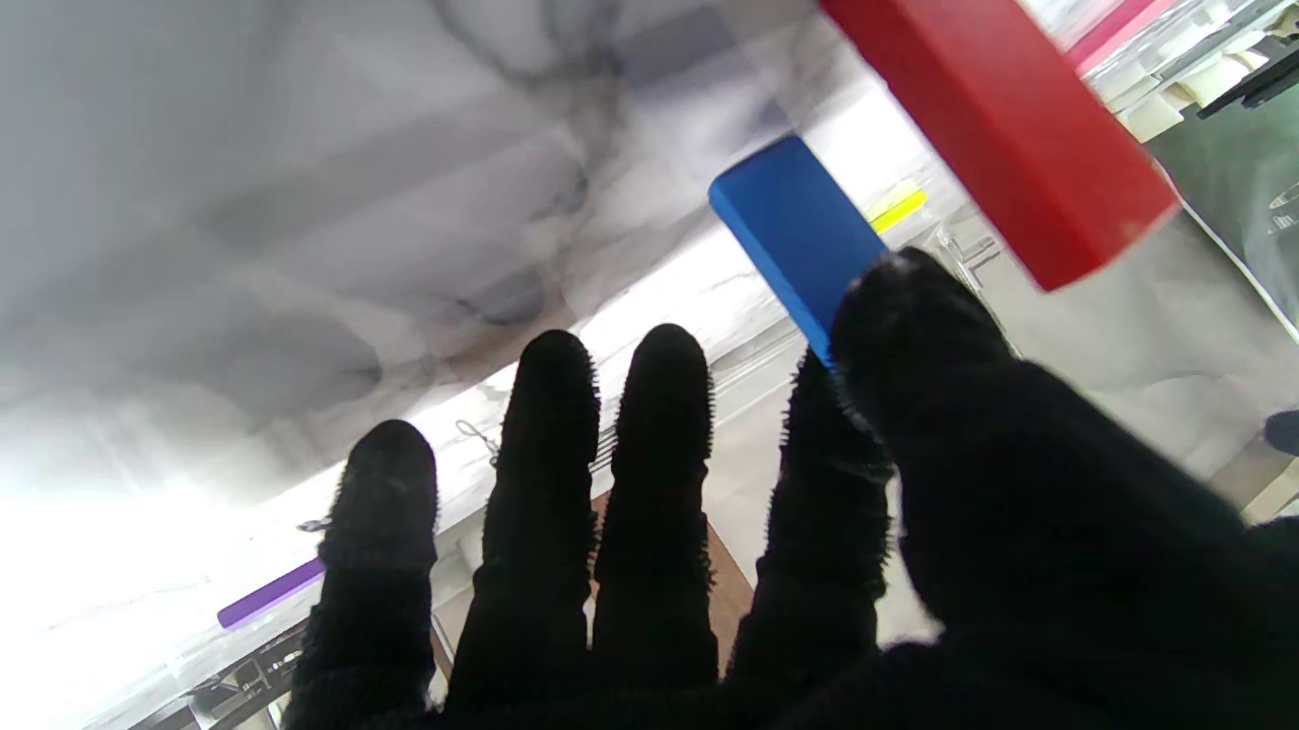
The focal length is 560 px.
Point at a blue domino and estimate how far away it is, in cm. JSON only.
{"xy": [792, 216], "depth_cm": 10.1}
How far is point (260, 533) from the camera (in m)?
0.140
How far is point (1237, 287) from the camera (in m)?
0.883
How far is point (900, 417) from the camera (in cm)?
6.6
